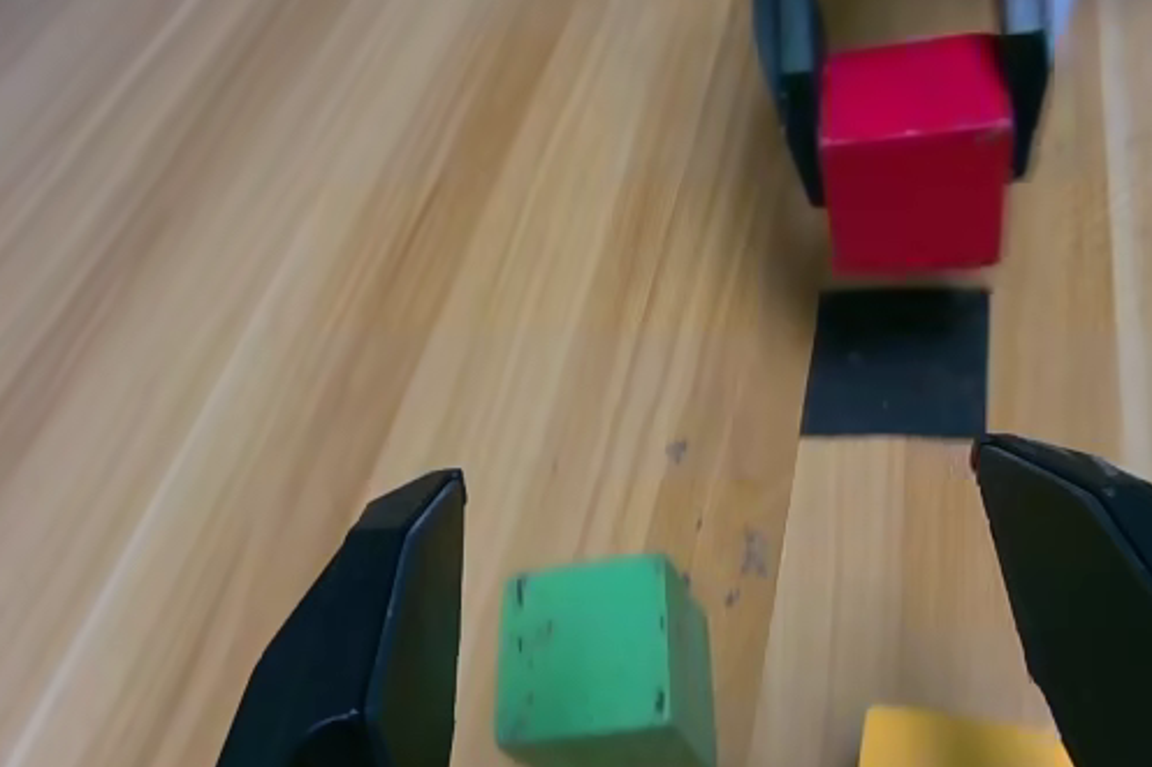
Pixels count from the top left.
**Question:** How broad is the red block at (916, 117)?
(A) 4.0 centimetres
(B) 2.8 centimetres
(C) 1.4 centimetres
(D) 1.9 centimetres
**Answer:** (A) 4.0 centimetres

**Question:** What's the distance to the red block at (916, 117) from the camera position?
(A) 41.9 centimetres
(B) 20.2 centimetres
**Answer:** (B) 20.2 centimetres

**Question:** Give the depth of the green block at (606, 661) relative to the camera.
(A) 19.2 centimetres
(B) 4.7 centimetres
(C) 9.5 centimetres
(D) 2.3 centimetres
**Answer:** (A) 19.2 centimetres

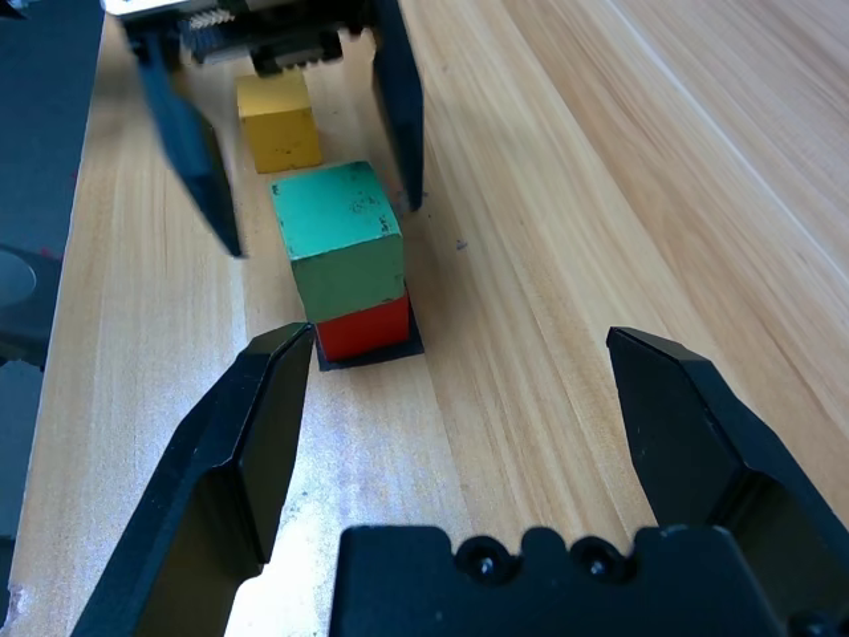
**Question:** How broad is the green block at (340, 231)?
(A) 3.7 centimetres
(B) 0.5 centimetres
(C) 1.9 centimetres
(D) 1.0 centimetres
**Answer:** (A) 3.7 centimetres

**Question:** What's the distance to the green block at (340, 231) from the camera position?
(A) 38.2 centimetres
(B) 25.9 centimetres
(C) 17.6 centimetres
**Answer:** (C) 17.6 centimetres

**Question:** Give the depth of the red block at (381, 325) relative to the camera.
(A) 11.5 centimetres
(B) 22.3 centimetres
(C) 5.9 centimetres
**Answer:** (B) 22.3 centimetres

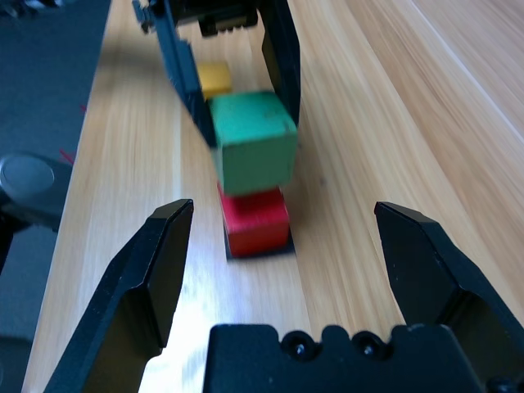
**Question:** What's the distance to the red block at (255, 217) from the camera position?
(A) 19.7 centimetres
(B) 32.9 centimetres
(C) 7.1 centimetres
(D) 11.8 centimetres
**Answer:** (A) 19.7 centimetres

**Question:** Give the depth of the green block at (255, 130) relative to the camera.
(A) 2.3 centimetres
(B) 4.4 centimetres
(C) 16.7 centimetres
(D) 8.6 centimetres
**Answer:** (C) 16.7 centimetres

